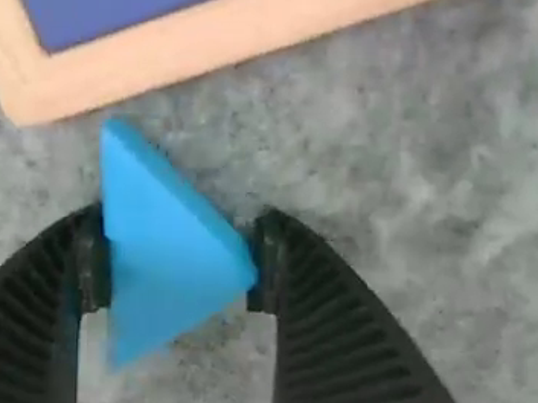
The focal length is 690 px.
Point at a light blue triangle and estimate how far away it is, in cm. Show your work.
Pixel: (168, 264)
Edges: (109, 243), (241, 235)
Apparent size = √((241 − 109)² + (243 − 235)²) = 132 px
True size ≈ 2.2 cm
Distance = focal length × true size / apparent size = 690 × 2.2 / 132 = 11.5 cm
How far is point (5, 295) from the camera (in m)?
0.098
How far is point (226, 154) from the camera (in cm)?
11.6
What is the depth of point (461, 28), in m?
0.108
